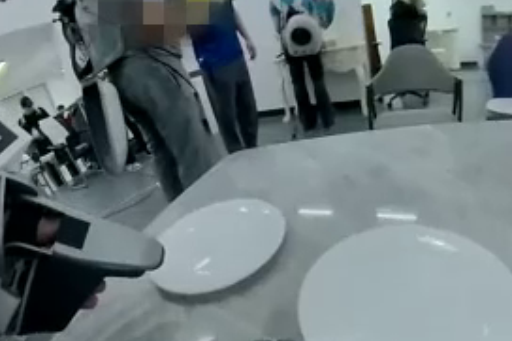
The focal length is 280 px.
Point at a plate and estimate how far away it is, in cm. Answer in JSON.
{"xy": [217, 245], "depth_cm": 29.2}
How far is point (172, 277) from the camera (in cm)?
26.4
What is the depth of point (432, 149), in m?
0.389
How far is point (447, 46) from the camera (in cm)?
412.3
